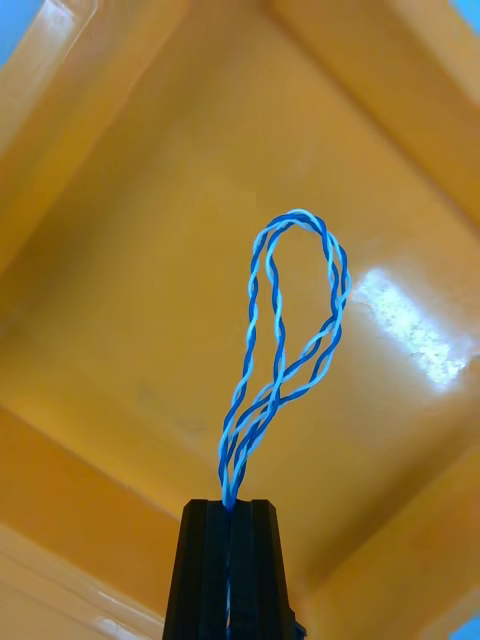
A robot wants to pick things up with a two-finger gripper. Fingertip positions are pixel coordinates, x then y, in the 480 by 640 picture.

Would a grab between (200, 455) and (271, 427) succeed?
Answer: Yes

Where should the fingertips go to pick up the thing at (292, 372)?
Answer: [[246, 409], [264, 461]]

